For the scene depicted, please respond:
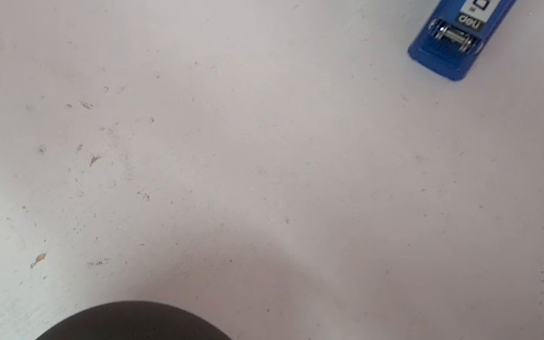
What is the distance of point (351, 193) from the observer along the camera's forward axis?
26.5cm

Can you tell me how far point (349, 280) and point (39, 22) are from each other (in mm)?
250

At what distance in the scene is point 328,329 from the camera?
0.790 feet

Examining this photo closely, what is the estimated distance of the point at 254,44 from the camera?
0.29 meters

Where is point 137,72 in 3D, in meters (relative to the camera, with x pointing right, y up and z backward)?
(-0.087, 0.058, -0.276)

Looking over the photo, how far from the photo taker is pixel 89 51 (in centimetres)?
27.8

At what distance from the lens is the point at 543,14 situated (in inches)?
12.25

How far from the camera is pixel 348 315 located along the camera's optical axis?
0.24 metres

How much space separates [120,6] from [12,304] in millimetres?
193

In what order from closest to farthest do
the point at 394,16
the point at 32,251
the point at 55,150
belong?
the point at 32,251, the point at 55,150, the point at 394,16

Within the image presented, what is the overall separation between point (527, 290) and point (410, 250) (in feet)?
0.18

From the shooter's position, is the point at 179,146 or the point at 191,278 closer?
the point at 191,278

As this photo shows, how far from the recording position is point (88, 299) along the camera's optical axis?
0.23 metres

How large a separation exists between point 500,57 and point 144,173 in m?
0.22

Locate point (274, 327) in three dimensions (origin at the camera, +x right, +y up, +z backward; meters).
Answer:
(-0.001, -0.077, -0.237)

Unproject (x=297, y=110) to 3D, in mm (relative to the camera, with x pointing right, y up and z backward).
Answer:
(12, 33, -278)

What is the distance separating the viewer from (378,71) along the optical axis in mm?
290

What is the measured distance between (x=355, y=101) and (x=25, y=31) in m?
0.22

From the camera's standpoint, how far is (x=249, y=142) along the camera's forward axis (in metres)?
0.27

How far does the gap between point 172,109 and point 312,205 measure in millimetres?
99

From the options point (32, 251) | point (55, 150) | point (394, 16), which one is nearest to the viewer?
point (32, 251)

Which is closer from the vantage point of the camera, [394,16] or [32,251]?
[32,251]
